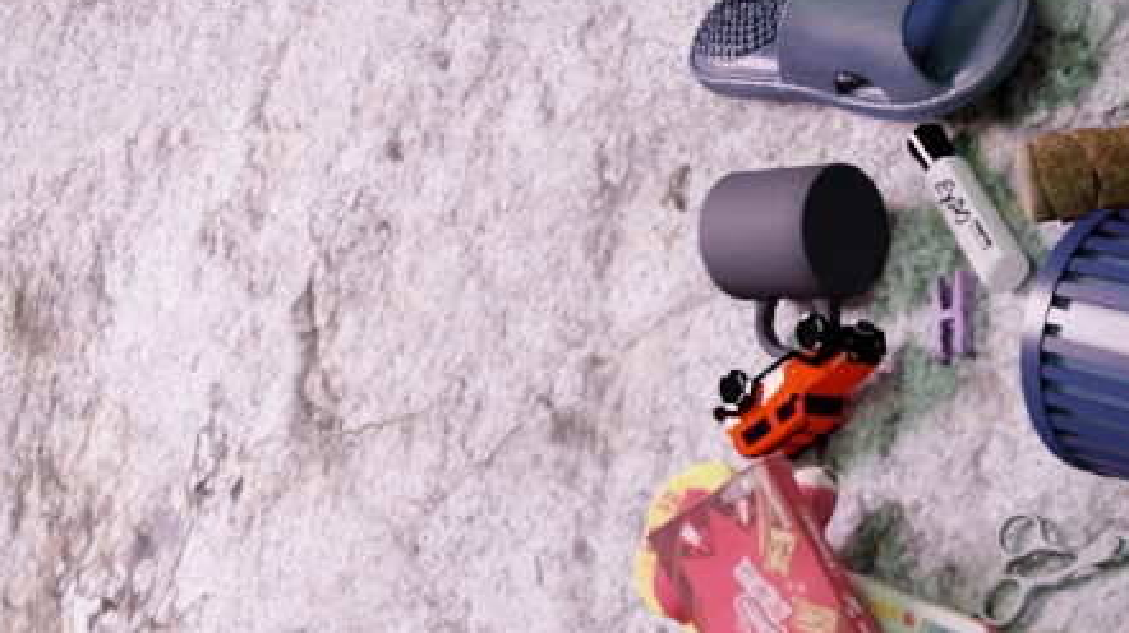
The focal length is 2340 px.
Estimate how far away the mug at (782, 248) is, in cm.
127.0
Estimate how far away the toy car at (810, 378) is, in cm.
123.4
